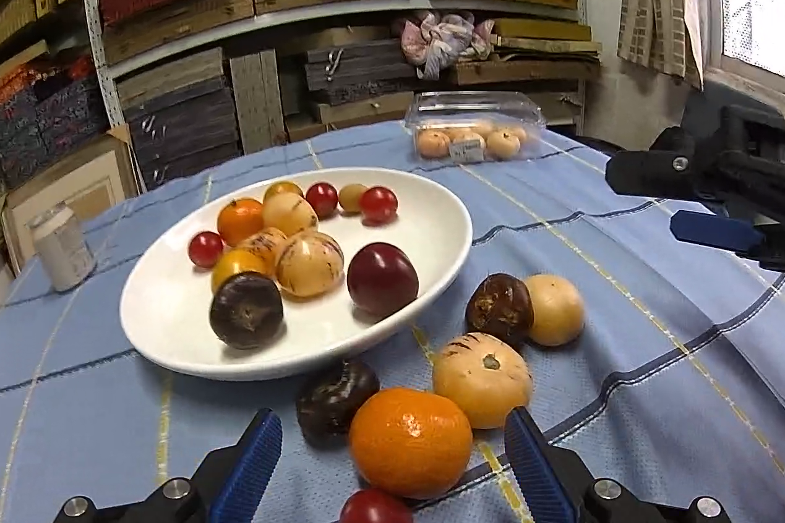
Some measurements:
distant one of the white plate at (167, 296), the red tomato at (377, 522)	The white plate.
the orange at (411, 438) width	4.5 centimeters.
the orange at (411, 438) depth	12.7 centimeters.
